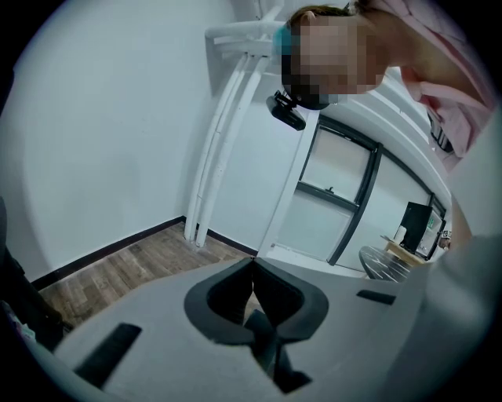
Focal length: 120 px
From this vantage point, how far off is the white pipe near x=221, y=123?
roughly 0.873 metres
